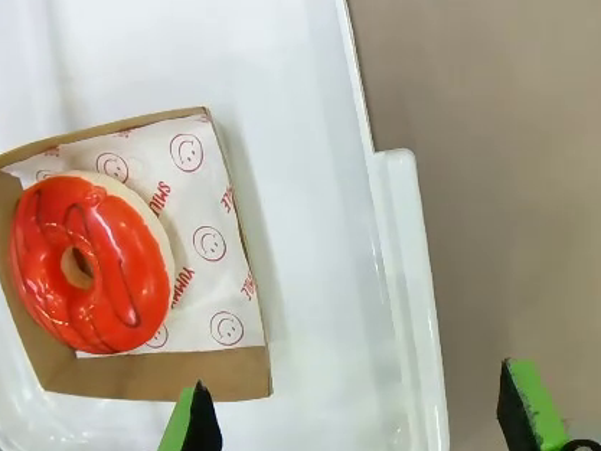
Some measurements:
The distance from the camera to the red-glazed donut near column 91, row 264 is 0.23 meters.
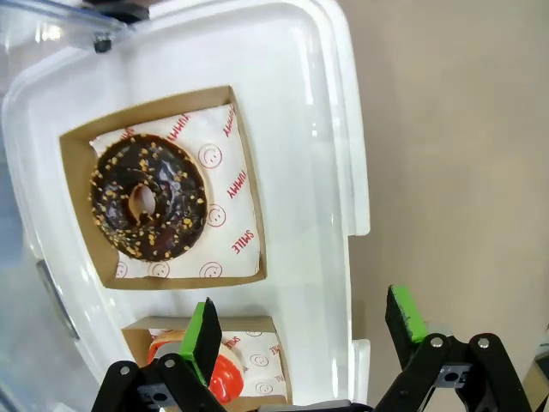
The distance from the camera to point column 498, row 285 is 0.24 meters.
